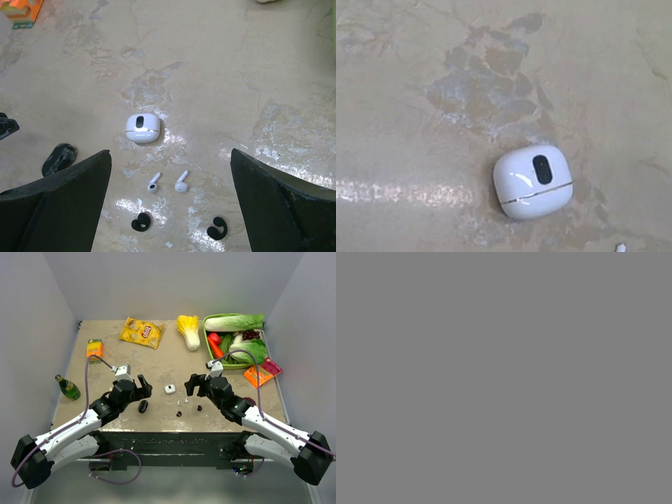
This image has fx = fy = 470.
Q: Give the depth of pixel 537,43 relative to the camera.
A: 349 mm or so.
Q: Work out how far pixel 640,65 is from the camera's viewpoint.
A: Pixel 640,65 sits about 403 mm away.
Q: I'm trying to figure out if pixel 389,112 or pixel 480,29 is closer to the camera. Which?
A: That's pixel 389,112.
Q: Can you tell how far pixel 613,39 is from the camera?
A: Estimated at 393 mm.
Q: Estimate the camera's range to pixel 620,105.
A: Roughly 381 mm from the viewpoint.
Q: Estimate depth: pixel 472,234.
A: Close to 285 mm.
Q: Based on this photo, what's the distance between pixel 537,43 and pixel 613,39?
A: About 77 mm, straight-line.
